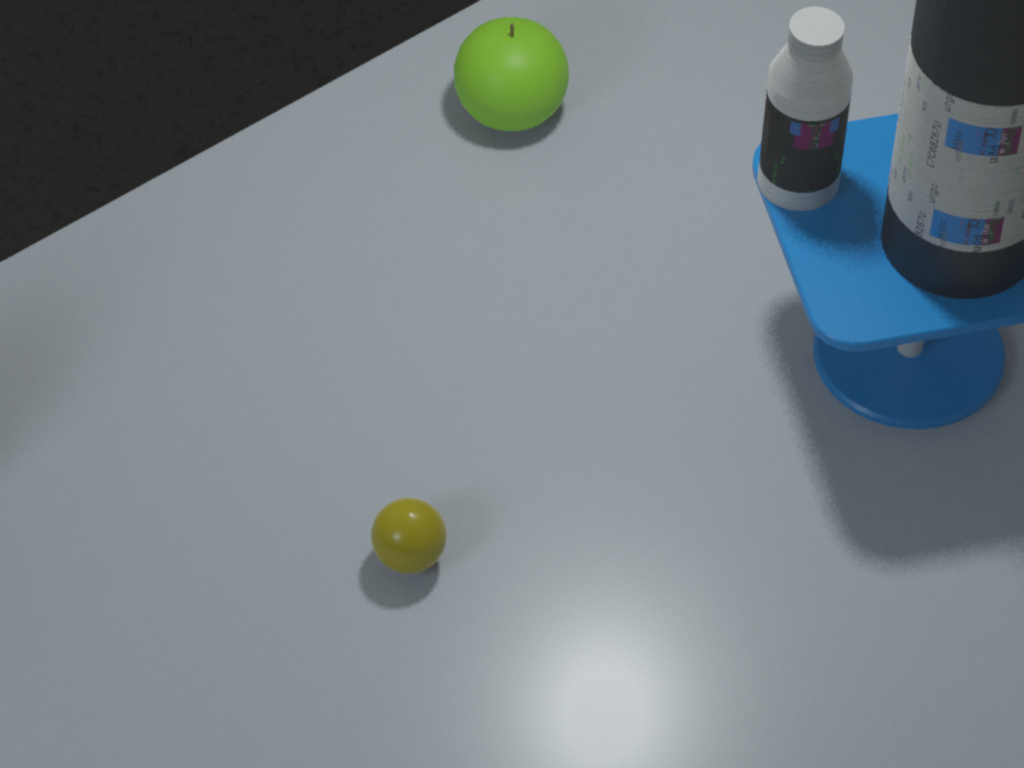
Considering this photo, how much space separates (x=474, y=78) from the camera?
6.660 feet

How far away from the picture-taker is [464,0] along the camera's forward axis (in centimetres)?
342.1

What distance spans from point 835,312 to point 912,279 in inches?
1.94

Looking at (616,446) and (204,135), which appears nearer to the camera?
(616,446)

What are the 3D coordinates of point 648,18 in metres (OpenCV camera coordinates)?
(0.089, -0.239, 2.137)

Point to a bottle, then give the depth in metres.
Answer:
(806, 113), 1.801 metres

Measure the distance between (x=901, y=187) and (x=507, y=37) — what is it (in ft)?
1.117

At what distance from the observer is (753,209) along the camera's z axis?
2.033m

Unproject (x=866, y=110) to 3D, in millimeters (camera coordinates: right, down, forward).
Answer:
(227, -175, 2088)

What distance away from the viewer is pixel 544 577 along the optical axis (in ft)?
6.085

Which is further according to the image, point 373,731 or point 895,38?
point 895,38

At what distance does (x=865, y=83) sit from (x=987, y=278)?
1.060 feet

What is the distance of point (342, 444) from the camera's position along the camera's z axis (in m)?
1.913

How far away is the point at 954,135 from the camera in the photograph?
1.727 m

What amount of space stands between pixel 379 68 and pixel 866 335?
0.447m

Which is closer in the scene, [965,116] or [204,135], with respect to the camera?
[965,116]

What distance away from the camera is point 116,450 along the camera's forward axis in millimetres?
1908

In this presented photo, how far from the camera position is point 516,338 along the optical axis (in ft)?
6.447
